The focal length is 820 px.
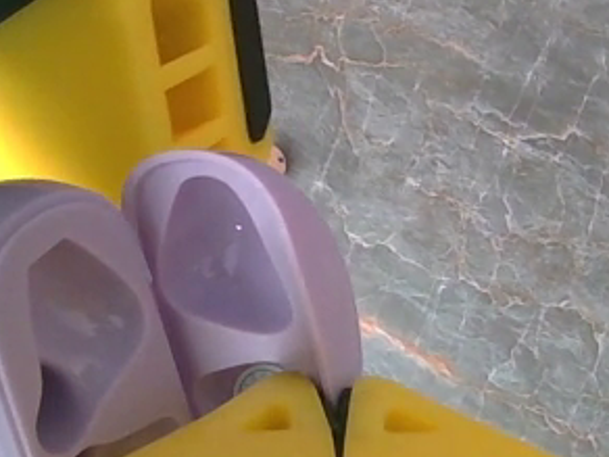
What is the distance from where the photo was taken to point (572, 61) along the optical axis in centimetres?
27.9

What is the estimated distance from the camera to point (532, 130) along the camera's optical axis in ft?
0.937

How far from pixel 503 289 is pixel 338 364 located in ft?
0.696

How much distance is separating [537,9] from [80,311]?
24.0cm

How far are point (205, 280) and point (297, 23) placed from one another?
0.253 m

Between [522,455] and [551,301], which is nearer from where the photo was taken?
[522,455]

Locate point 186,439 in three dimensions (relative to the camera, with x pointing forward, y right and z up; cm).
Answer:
(7.9, -1.1, -1.9)

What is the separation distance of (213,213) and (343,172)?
0.759ft

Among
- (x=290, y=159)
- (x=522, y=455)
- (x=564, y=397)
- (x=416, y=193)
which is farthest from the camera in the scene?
(x=290, y=159)

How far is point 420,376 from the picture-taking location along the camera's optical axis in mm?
305

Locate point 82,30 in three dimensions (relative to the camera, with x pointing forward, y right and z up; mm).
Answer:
(103, -28, 25)

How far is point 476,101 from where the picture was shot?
29.5 centimetres

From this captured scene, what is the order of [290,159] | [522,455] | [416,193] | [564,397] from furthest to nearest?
[290,159] → [416,193] → [564,397] → [522,455]

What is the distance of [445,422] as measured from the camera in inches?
3.22

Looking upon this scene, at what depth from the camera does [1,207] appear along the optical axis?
86 mm

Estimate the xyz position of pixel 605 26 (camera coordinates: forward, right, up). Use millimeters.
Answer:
(274, 106, 70)

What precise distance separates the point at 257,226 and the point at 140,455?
25mm

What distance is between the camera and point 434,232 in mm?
302

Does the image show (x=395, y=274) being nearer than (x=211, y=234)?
No

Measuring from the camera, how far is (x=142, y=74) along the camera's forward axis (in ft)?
0.341

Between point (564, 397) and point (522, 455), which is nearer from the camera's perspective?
point (522, 455)

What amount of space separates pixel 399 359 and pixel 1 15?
0.745 ft

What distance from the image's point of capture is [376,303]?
31.3 cm
